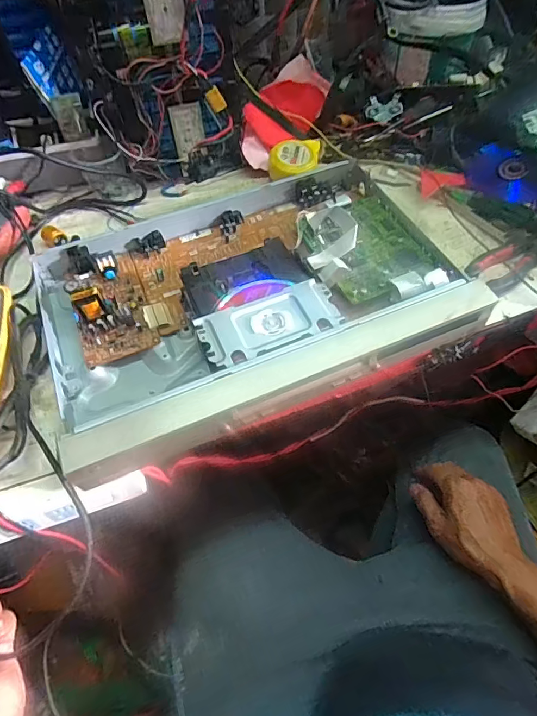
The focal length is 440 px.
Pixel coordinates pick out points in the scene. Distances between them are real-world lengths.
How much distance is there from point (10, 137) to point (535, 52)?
2.344ft

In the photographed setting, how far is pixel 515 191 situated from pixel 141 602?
0.844m

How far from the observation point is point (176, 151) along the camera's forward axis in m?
0.584

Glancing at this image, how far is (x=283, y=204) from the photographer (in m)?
0.555

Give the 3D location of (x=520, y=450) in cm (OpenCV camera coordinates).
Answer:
(39.0, 14.4, 67.5)

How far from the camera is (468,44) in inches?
24.61

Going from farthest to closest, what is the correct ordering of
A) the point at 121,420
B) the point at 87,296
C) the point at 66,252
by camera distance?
the point at 66,252 → the point at 87,296 → the point at 121,420

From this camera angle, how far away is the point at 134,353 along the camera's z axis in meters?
0.448

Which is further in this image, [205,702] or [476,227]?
[476,227]

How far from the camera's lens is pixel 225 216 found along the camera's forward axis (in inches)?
20.91

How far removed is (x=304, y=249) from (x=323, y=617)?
407 millimetres

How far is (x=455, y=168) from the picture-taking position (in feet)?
1.933

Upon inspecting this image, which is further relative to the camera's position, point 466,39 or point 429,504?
point 466,39

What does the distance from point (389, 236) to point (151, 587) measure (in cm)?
67.9

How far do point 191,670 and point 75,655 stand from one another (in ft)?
0.964

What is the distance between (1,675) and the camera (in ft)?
1.074

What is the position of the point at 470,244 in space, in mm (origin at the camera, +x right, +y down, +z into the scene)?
(241, -135, 521)

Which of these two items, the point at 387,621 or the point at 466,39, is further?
the point at 466,39

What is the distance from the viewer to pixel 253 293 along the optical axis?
1.460ft

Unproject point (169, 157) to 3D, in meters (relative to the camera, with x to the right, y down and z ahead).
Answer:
(-0.134, -0.272, 0.593)

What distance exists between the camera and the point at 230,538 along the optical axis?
556mm

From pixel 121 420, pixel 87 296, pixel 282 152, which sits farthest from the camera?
pixel 282 152

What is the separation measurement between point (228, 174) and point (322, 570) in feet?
1.779
